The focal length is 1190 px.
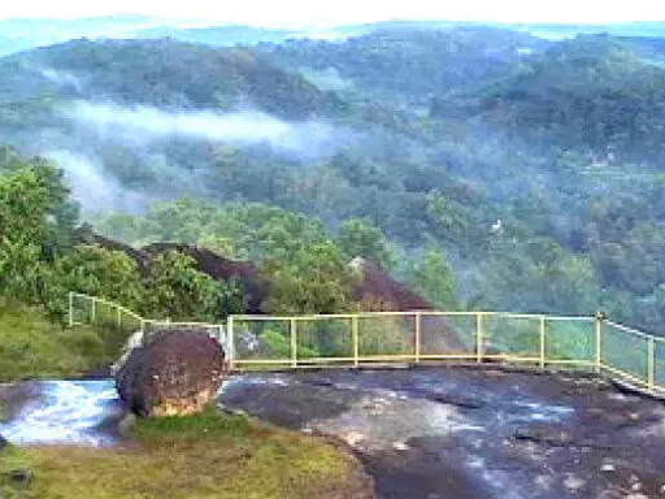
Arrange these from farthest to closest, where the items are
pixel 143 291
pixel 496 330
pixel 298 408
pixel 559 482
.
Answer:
pixel 496 330, pixel 143 291, pixel 298 408, pixel 559 482

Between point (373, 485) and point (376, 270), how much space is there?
3524 cm

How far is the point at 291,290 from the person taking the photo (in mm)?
44809

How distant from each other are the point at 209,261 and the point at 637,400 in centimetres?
2803

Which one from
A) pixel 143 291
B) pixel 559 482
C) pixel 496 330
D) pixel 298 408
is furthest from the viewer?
pixel 496 330

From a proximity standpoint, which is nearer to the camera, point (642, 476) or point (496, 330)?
point (642, 476)

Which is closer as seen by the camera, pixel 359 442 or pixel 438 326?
pixel 359 442

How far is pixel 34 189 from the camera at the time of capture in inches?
1828

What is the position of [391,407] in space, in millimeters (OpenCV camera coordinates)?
(1280, 3418, 25826)

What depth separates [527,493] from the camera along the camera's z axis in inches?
833

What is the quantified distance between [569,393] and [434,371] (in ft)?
11.3

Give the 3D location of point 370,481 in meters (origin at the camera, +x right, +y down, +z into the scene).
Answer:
(0.70, 4.24, 21.82)

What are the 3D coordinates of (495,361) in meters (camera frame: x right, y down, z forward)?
(4.03, 2.78, 29.46)

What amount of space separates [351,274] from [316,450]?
91.9 ft

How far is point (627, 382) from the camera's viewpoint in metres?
27.4

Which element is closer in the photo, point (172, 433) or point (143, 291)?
point (172, 433)

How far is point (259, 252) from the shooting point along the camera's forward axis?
75.6 m

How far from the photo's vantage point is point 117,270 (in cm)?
4444

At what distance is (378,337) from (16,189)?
1874 centimetres

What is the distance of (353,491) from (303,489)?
92cm

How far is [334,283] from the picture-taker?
45.5 m

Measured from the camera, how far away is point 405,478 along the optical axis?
72.0 ft

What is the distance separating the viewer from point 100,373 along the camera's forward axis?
33.4 metres
